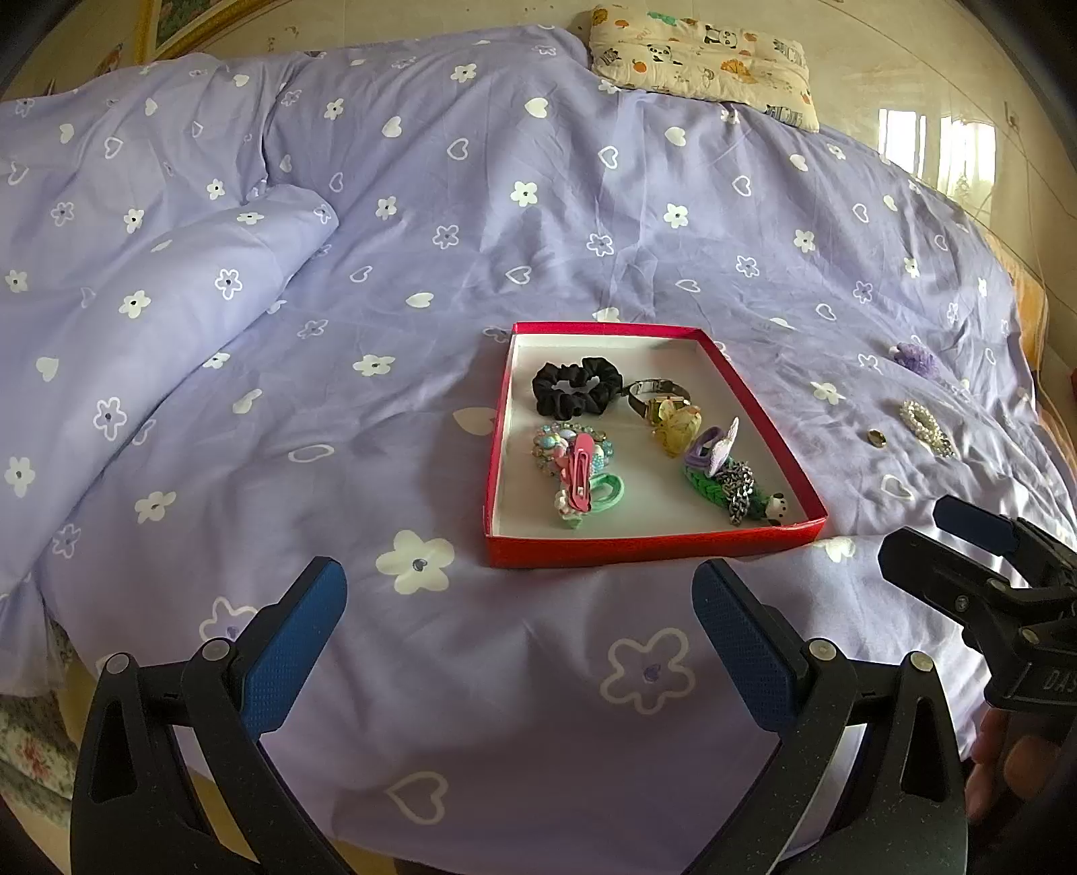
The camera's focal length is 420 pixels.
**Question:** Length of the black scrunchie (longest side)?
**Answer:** I make the black scrunchie about 7.8 centimeters.

